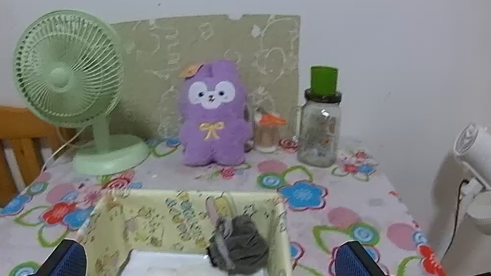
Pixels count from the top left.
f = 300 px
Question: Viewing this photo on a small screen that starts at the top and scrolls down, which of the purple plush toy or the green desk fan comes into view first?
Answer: the green desk fan

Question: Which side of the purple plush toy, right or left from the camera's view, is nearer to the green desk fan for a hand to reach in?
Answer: left

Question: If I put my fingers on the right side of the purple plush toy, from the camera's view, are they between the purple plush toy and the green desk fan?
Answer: no

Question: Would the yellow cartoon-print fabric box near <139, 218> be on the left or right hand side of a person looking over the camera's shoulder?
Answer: left

